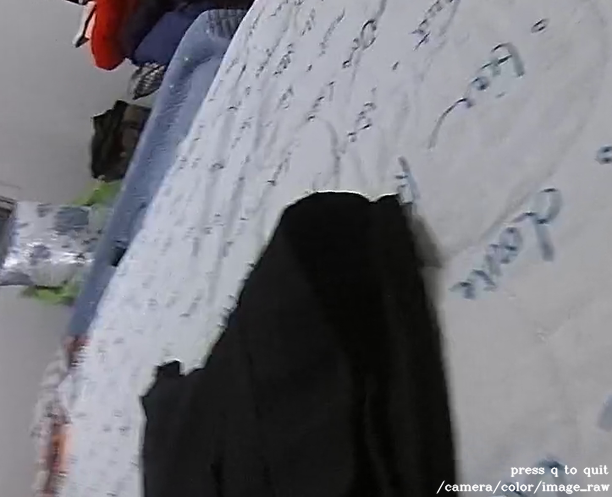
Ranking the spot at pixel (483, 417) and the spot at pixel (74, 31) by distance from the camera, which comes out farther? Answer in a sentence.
I'd go with the spot at pixel (74, 31).
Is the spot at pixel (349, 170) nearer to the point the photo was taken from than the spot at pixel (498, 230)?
nope
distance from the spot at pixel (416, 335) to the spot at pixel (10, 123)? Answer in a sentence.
My estimate is 3341 mm.
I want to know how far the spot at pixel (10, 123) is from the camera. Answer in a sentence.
The camera is 3036 mm from the spot at pixel (10, 123).
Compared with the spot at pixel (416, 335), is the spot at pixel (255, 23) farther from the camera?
yep
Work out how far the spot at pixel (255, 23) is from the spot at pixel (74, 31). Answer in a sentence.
That's roughly 2428 mm.
